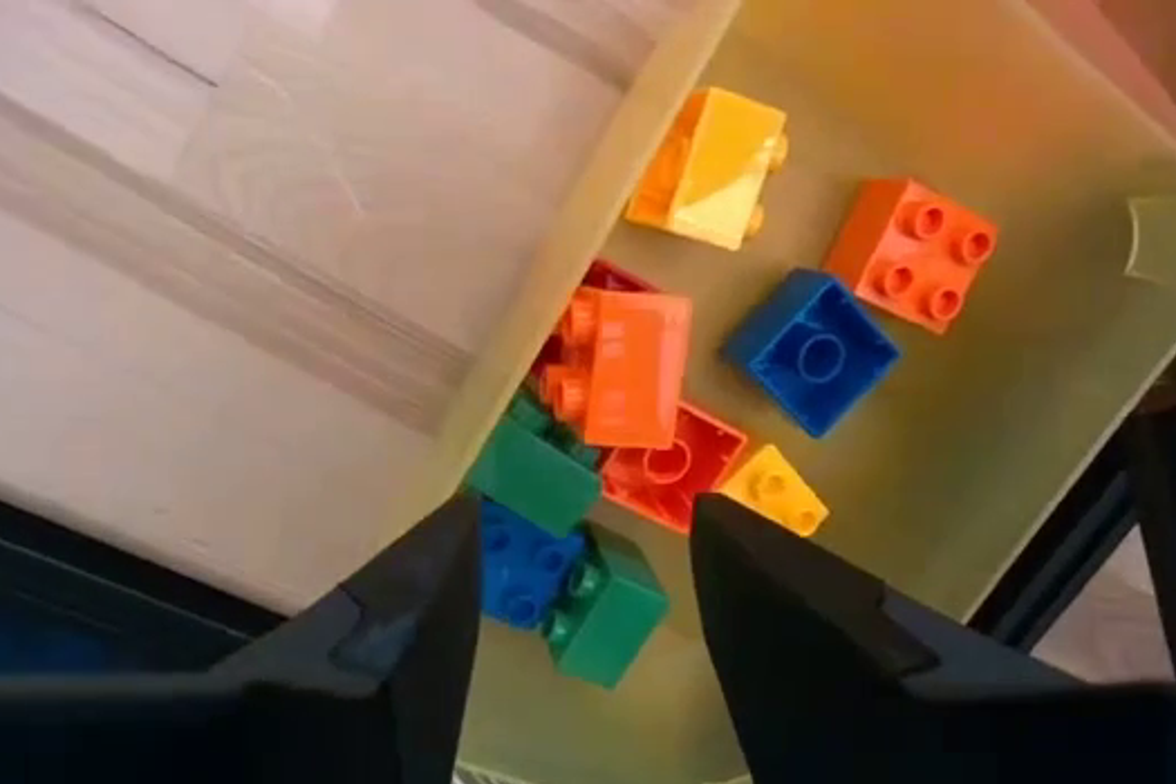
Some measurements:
If the arm must stay on the far side of the yellow block at [717, 157] from the orange block at [912, 249], which side of the yellow block at [717, 157] should it be on, right or left? -> left
If the orange block at [912, 249] were pushed directly away from the yellow block at [717, 157], would it move to the left or right in the image? -> right
